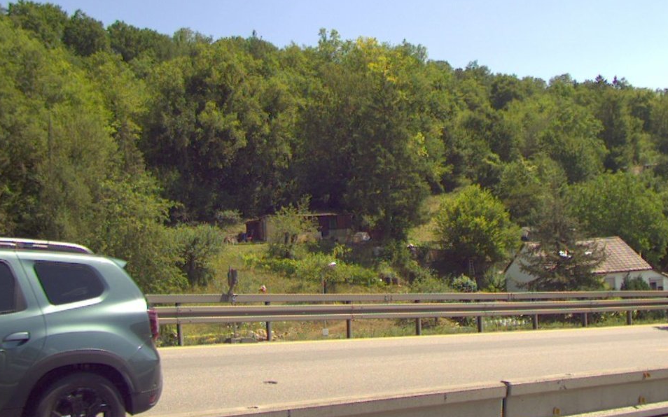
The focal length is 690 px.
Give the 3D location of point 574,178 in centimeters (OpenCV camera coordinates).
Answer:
(2674, -308, 8021)

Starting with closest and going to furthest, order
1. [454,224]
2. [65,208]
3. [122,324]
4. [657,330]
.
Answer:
[122,324], [657,330], [65,208], [454,224]

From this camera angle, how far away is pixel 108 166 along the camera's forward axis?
5099 cm

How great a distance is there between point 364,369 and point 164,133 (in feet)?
232

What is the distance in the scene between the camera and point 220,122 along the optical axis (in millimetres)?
73024

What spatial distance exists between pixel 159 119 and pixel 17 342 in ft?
241

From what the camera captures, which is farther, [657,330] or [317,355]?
[657,330]

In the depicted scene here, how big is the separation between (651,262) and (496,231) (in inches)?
697

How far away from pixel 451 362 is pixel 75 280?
6571 mm

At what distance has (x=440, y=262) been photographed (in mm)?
73138

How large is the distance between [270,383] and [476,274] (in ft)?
215

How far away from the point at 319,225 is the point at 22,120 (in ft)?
110

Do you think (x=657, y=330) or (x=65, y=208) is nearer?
(x=657, y=330)

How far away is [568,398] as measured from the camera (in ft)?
22.0

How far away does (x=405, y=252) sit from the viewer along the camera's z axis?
237ft

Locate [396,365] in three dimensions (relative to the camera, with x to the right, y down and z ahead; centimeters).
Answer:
(89, 220, 999)

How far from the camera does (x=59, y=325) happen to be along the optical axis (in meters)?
4.86

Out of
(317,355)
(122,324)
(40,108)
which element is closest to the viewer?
(122,324)

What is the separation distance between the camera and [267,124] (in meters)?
78.6

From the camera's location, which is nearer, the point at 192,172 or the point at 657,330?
the point at 657,330

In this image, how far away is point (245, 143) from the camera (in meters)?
79.5

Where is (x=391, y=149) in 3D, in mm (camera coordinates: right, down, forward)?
(5785, -5783, 72931)

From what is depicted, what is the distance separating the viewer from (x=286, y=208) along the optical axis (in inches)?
2648
